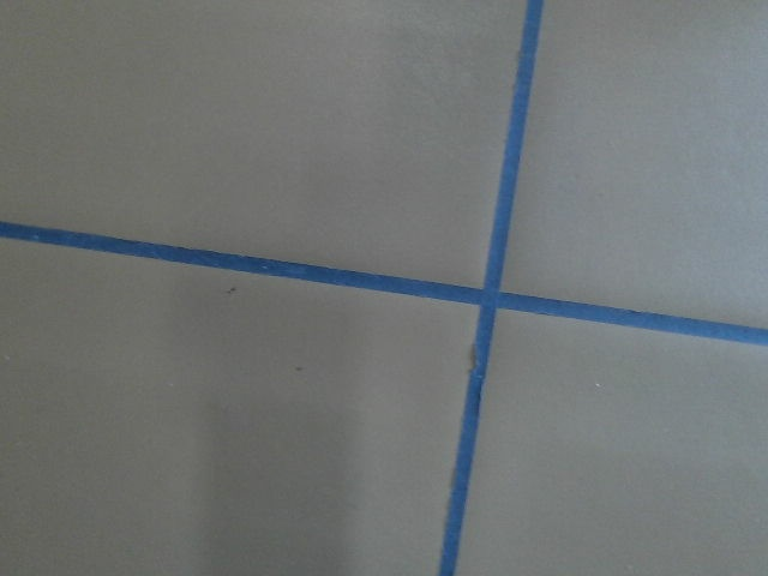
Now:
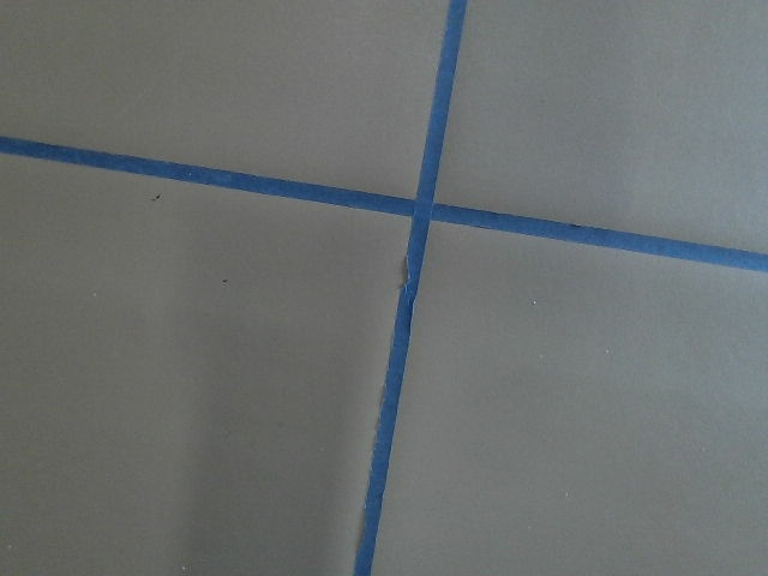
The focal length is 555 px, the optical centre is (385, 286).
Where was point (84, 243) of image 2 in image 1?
[162, 334]
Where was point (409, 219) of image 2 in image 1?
[477, 307]
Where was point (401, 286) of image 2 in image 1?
[469, 371]
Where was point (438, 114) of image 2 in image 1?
[502, 208]
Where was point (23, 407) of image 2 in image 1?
[103, 495]
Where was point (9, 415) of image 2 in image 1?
[89, 503]
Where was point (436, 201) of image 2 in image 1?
[502, 289]
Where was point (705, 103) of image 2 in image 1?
[752, 196]
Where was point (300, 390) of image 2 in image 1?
[375, 473]
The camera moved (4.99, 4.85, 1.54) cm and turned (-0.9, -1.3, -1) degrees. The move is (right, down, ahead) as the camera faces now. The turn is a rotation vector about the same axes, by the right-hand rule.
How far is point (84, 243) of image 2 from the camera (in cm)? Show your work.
In image 1: (162, 334)
Lens distortion: small
Without the rotation = (162, 334) rotated by (0.9, 1.3, 1) degrees = (176, 321)
Parallax in x = 176 - 84 = 92 px
Pixels from centre = 176 - 385 = -209 px
Depth = (focal length × move right - pixels from centre × move ahead) / parallax = (555 × 4.99 - (-209) × 1.54) / 92 = (2769.45 - (-321.86)) / 92 = 3091.31 / 92 = 33.6 cm
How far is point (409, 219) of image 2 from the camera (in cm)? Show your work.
In image 1: (477, 307)
Lens distortion: small
Without the rotation = (477, 307) rotated by (0.9, 1.3, 1) degrees = (490, 300)
Parallax in x = 490 - 409 = 81 px
Pixels from centre = 490 - 385 = 105 px
Depth = (focal length × move right - pixels from centre × move ahead) / parallax = (555 × 4.99 - 105 × 1.54) / 81 = (2769.45 - 161.7) / 81 = 2607.75 / 81 = 32.2 cm
